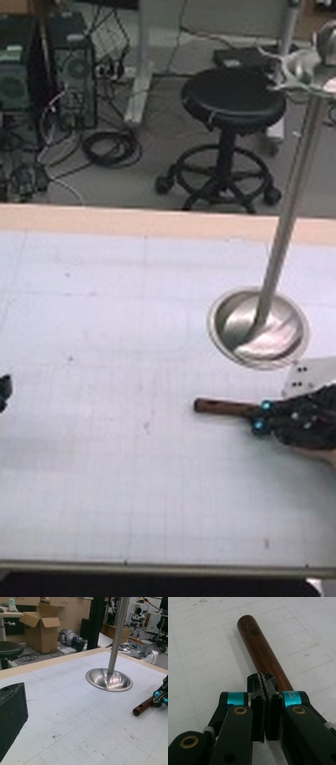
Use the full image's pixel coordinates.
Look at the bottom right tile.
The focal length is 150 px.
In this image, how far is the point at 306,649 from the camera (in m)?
0.137

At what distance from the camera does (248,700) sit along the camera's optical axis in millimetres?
79

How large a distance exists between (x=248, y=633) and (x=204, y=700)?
0.209 ft

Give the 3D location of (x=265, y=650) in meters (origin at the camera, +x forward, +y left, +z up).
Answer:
(0.116, -0.010, 0.023)

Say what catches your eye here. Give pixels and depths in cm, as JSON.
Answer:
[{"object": "wooden handle", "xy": [264, 649], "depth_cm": 11.6}]

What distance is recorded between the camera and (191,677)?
0.121 metres

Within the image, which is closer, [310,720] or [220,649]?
[310,720]

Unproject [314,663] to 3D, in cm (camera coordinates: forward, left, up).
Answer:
(13.0, -5.1, 1.5)

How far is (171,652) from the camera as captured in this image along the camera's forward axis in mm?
133

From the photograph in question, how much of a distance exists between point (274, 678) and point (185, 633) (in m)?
0.107

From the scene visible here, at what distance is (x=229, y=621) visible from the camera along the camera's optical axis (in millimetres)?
154

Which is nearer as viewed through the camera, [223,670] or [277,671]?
[277,671]

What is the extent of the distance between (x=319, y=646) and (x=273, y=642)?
0.041 metres

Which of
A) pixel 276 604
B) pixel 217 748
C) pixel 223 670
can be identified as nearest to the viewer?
pixel 217 748

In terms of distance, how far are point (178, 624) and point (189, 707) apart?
0.093 meters

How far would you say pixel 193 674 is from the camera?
12.3cm

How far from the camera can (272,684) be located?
87mm

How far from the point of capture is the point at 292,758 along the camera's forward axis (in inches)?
2.59
